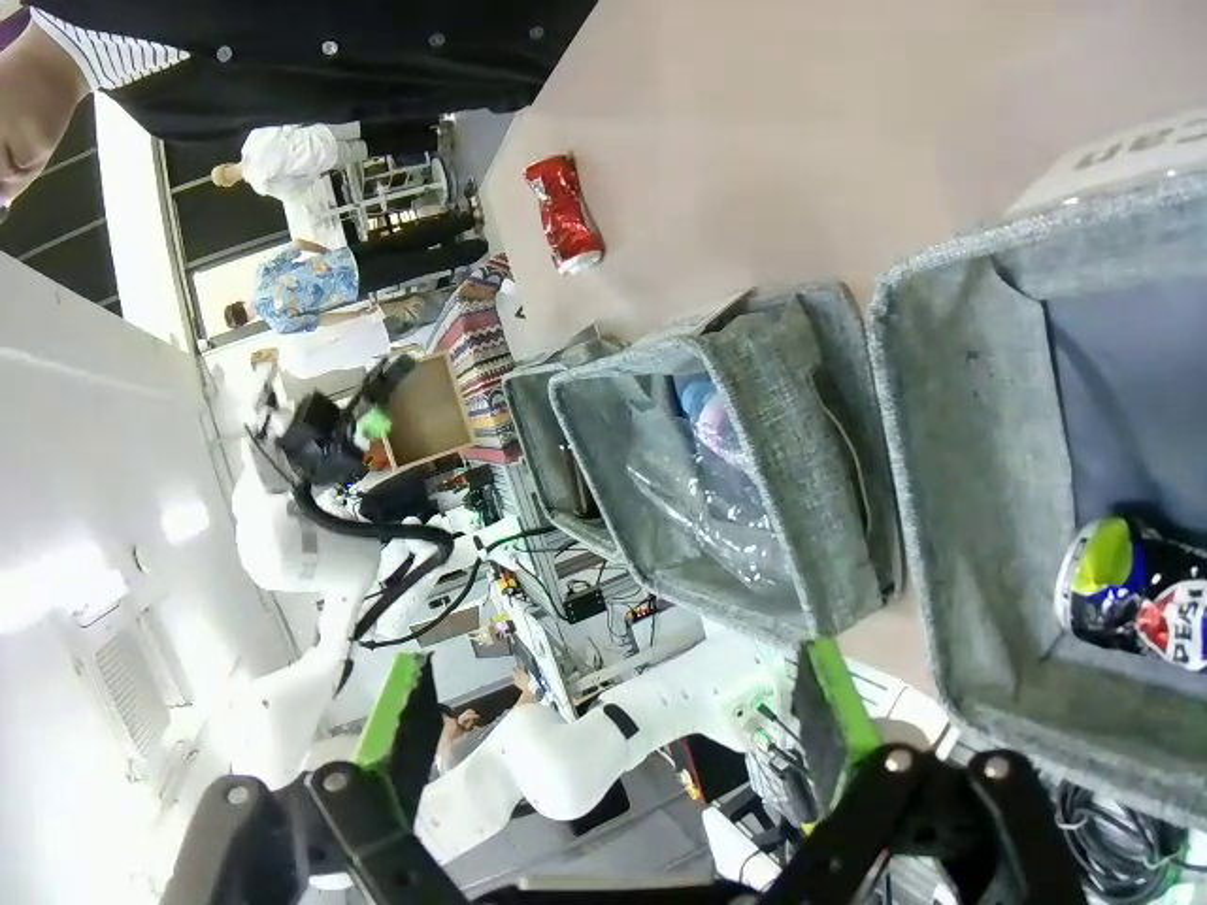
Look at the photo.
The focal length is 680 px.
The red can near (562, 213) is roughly 2.0 inches across.
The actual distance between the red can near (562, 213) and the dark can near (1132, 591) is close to 24.2 inches.
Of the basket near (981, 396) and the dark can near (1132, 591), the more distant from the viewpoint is the basket.
